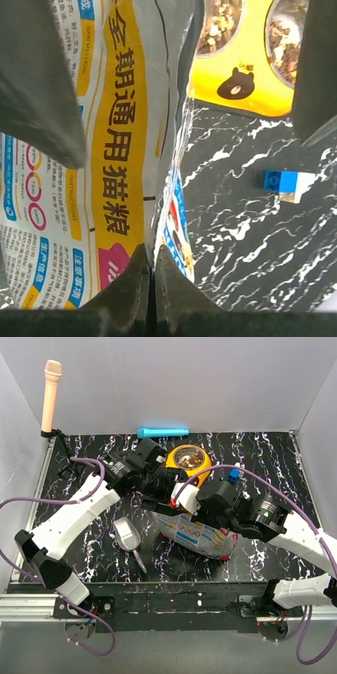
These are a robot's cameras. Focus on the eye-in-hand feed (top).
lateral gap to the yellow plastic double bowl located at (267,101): Right 15.5 centimetres
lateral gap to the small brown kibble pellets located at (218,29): Right 7.4 centimetres
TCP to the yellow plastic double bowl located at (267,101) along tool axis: 33.2 centimetres
